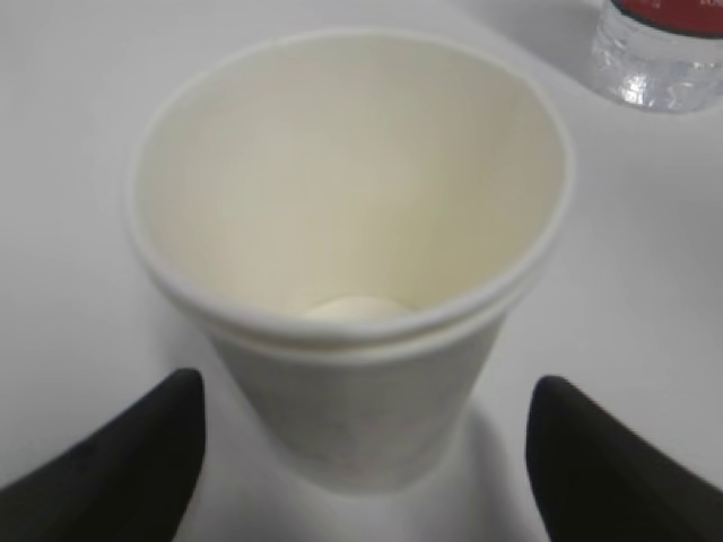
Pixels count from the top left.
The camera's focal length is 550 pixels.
Question: Scanning the photo from top to bottom, which of the cup located at (350,194) or the red bottle label located at (689,17) would you reach last?
Answer: The cup.

Question: With pixel x increasing to the right, is the red bottle label located at (689,17)'s x-coordinate minus the image centre's x positive or negative?
Answer: Positive.

Question: An arrow drawn on the photo from the cup located at (350,194) to the red bottle label located at (689,17) points which way horizontally, left or right?
Answer: Right.

Question: Would a depth camera at this viewpoint give the cup located at (350,194) a greater depth reading than the red bottle label located at (689,17)?
Answer: No.

